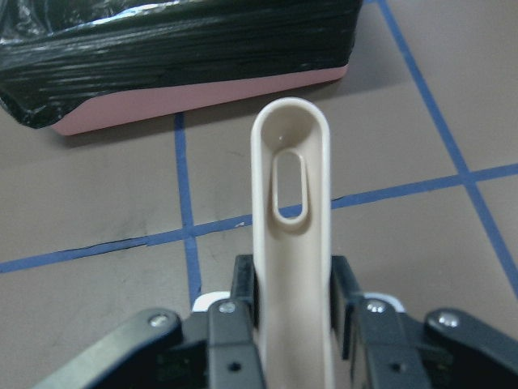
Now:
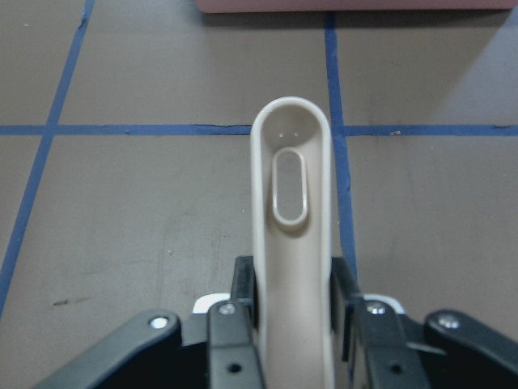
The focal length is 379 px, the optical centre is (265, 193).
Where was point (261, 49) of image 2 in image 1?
[117, 163]
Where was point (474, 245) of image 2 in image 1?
hidden
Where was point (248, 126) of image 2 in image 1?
[108, 243]
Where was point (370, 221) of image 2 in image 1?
hidden
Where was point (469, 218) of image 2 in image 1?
hidden
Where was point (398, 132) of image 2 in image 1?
[242, 223]
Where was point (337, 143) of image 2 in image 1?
[189, 245]
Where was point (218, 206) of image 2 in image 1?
[82, 331]
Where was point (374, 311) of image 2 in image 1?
on the gripper
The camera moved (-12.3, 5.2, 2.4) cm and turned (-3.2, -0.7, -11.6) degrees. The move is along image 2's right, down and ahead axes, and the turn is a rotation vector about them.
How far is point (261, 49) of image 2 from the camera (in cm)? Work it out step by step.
Match in image 1: (117, 163)
Lens distortion: small
With the camera's turn undone = (117, 163) rotated by (3.2, 0.7, 11.6) degrees = (132, 113)
Shift in x = 132 - 261 = -129 px
Pixels from centre = 132 - 265 = -133 px
Depth = (focal length * move right - pixels from centre * move ahead) / shift = (379 * (-12.3) - (-133) * 2.4) / (-129) = (-4661.7 - (-319.2)) / (-129) = -4342.5 / (-129) = 33.7 cm
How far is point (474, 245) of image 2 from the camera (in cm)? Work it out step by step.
Match in image 1: hidden, so can't triangulate
Depth: about 26.0 cm
